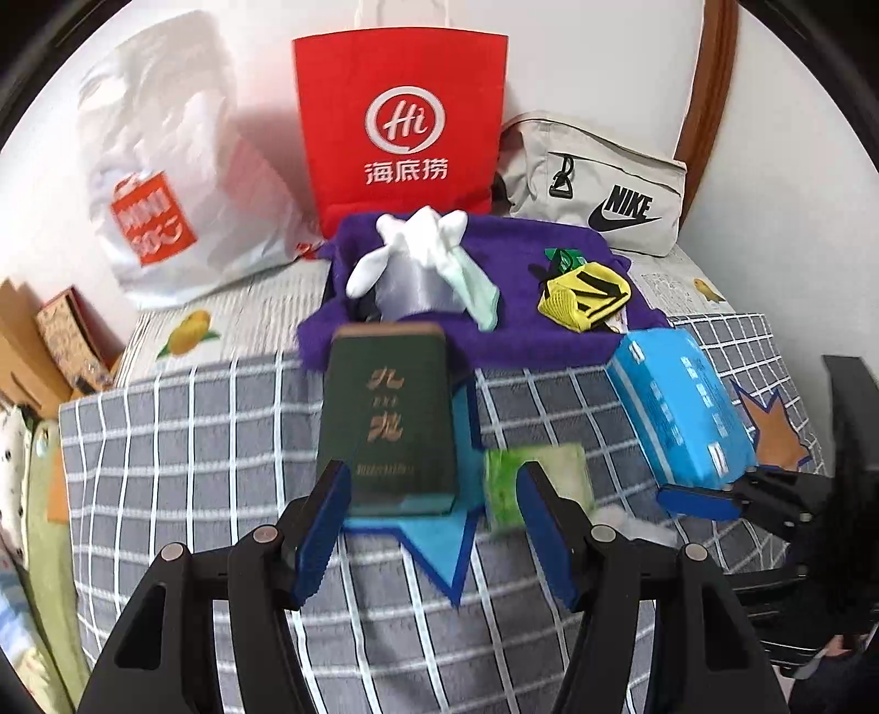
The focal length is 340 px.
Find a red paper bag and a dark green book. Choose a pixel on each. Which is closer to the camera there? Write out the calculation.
Red paper bag: pixel (401, 121), depth ~ 28.8 cm
Dark green book: pixel (390, 412), depth ~ 19.2 cm
Compare the depths: 19.2 < 28.8
Answer: dark green book
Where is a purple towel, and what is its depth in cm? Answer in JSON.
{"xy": [499, 334], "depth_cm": 26.4}
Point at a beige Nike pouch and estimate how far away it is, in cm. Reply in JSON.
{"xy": [605, 187], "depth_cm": 36.4}
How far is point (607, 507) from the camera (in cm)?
21.7
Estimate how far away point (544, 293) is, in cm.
32.8
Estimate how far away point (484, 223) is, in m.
0.39
